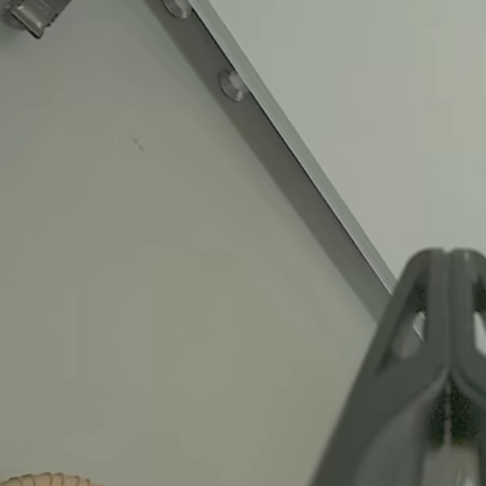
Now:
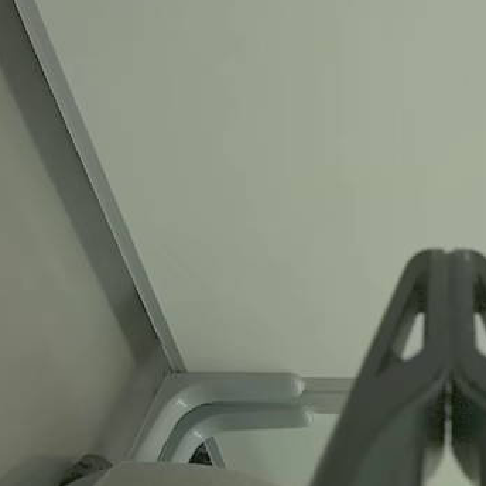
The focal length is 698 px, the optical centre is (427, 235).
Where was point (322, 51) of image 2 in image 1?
out of view
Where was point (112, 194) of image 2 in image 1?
[384, 262]
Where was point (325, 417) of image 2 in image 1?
out of view
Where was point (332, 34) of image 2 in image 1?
out of view
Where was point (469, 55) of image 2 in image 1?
out of view
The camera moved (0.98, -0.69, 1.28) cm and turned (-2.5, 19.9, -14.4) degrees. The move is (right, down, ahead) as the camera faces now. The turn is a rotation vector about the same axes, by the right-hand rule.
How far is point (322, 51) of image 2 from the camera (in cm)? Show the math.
In image 1: out of view, so can't triangulate
Depth: about 60.6 cm
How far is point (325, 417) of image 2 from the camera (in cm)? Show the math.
In image 1: out of view, so can't triangulate
Depth: about 93.4 cm
